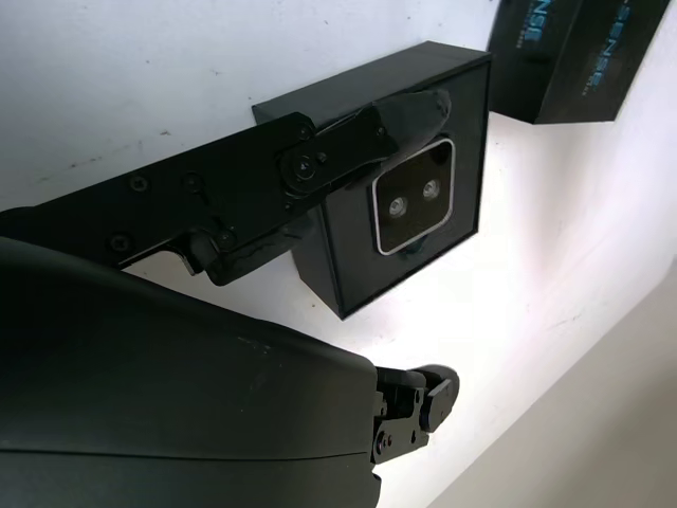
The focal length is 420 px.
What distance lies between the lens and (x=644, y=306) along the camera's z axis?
31.98 inches

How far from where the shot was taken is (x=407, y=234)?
6.84 inches

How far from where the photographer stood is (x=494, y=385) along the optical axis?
0.493 metres

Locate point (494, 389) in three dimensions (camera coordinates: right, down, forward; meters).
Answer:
(0.177, 0.164, 0.500)

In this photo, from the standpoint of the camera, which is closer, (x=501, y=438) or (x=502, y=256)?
(x=502, y=256)

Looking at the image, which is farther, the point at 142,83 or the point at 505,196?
the point at 505,196

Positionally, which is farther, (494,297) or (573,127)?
(494,297)

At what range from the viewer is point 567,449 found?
691 millimetres

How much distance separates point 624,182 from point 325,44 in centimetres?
39.4

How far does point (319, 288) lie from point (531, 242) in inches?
9.53

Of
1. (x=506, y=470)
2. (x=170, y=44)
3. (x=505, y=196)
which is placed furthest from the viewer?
(x=506, y=470)

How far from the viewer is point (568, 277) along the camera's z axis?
1.514 feet

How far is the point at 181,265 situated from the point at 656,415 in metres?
0.902

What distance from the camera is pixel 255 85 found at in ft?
0.476

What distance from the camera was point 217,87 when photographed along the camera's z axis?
0.138 metres

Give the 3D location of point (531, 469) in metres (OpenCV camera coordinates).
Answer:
(0.298, 0.349, 0.669)

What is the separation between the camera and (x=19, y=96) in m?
0.109

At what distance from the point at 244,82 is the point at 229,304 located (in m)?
0.095

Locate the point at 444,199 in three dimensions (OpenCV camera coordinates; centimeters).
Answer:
(4.1, -2.3, 17.7)

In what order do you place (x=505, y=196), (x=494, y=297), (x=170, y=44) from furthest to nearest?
(x=494, y=297) > (x=505, y=196) > (x=170, y=44)

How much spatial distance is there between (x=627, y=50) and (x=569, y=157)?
0.403ft

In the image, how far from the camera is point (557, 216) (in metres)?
0.359

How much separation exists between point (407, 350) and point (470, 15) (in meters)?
0.220
